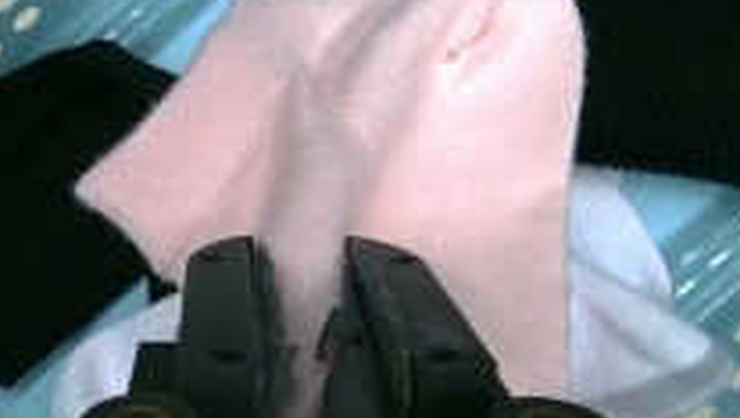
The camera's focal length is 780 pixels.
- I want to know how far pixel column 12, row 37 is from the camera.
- 8.2 inches.
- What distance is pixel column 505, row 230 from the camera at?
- 4.9 inches.
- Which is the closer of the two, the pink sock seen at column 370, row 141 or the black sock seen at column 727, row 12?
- The pink sock.
